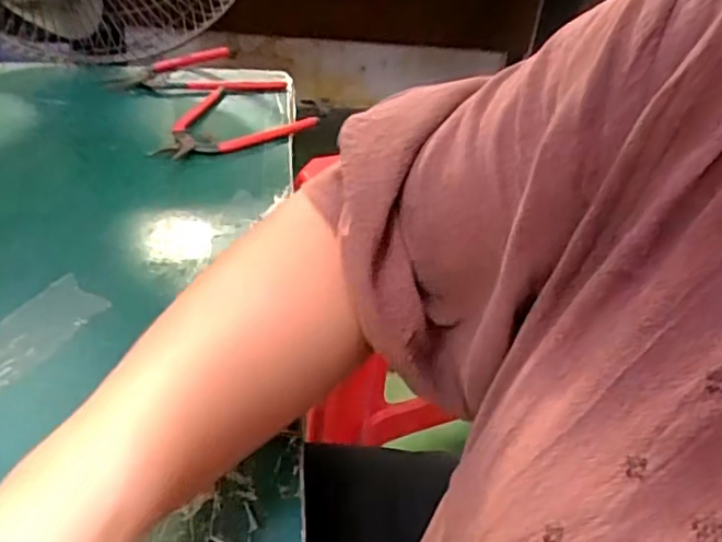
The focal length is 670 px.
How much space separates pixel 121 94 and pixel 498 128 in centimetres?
47.9

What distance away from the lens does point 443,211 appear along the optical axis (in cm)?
28.5

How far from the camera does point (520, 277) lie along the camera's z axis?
0.250m

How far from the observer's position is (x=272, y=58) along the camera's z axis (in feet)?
7.383

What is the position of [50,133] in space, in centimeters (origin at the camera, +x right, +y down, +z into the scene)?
(-26.0, -11.5, 56.0)

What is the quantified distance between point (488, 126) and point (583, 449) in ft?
0.427

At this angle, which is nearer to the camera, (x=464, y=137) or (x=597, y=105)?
(x=597, y=105)

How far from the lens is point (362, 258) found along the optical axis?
28.2cm

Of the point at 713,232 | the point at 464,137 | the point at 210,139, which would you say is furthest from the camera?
the point at 210,139

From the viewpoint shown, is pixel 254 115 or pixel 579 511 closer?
pixel 579 511

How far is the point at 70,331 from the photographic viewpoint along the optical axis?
0.386 m

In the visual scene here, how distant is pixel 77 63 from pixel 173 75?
105 mm

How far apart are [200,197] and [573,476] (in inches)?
15.04

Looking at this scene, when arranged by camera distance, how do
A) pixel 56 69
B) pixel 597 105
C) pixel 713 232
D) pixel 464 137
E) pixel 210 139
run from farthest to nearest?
pixel 56 69, pixel 210 139, pixel 464 137, pixel 597 105, pixel 713 232

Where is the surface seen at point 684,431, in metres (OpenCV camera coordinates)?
(0.092, 0.046, 0.191)

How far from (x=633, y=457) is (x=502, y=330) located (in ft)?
0.262

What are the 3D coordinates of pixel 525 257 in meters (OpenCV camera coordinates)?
(0.060, -0.005, 0.245)

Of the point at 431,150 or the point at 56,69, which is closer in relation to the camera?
the point at 431,150

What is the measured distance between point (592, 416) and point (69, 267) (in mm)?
343

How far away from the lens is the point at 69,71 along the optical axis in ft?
2.199

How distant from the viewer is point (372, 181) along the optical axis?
28.4 centimetres

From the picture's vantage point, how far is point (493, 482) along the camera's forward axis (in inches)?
9.39

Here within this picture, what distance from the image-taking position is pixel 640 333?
0.679 ft
